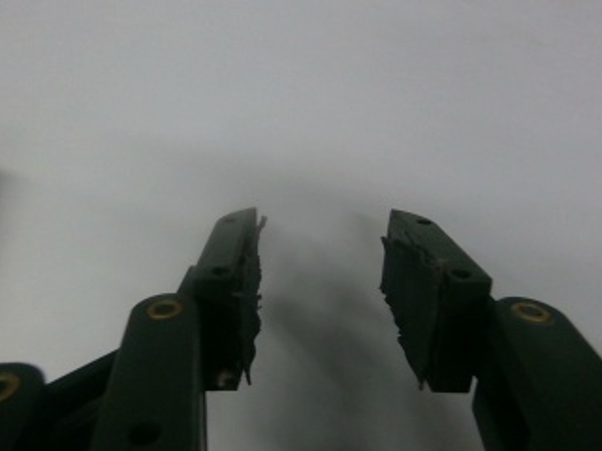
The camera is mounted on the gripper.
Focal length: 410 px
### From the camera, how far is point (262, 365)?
10.9cm

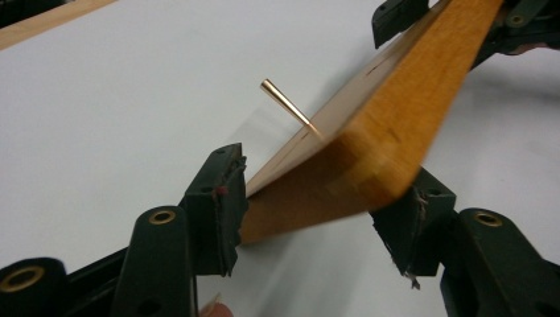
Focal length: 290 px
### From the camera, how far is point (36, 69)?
25.6cm

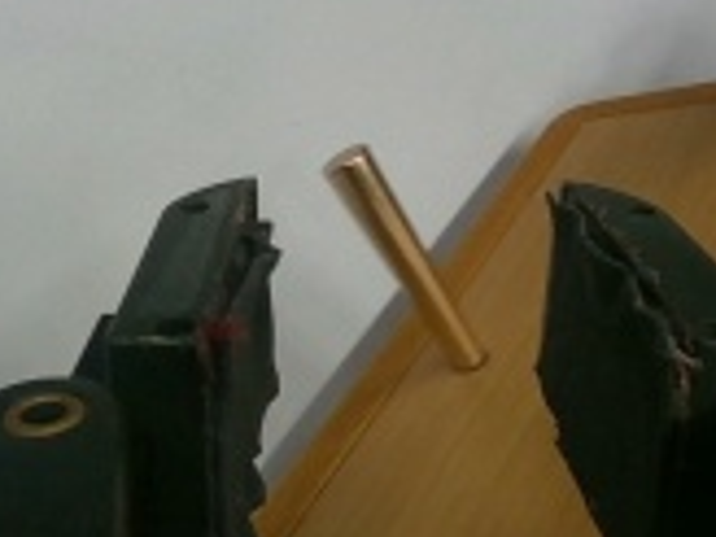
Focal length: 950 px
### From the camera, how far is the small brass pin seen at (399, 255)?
14.7cm

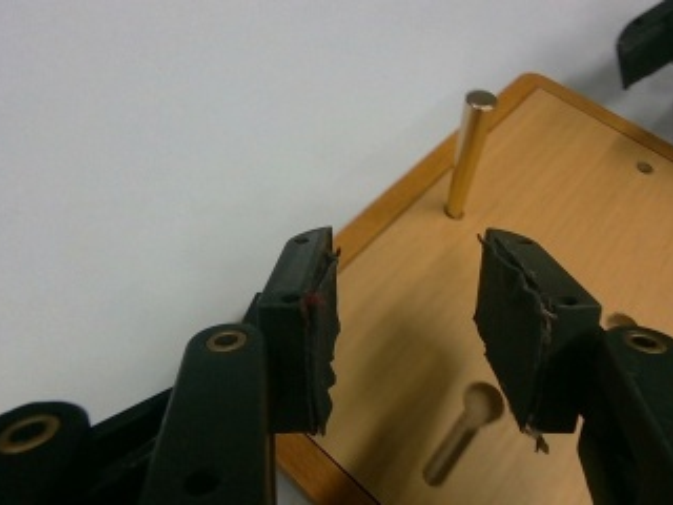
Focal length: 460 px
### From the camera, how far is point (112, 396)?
12.8cm

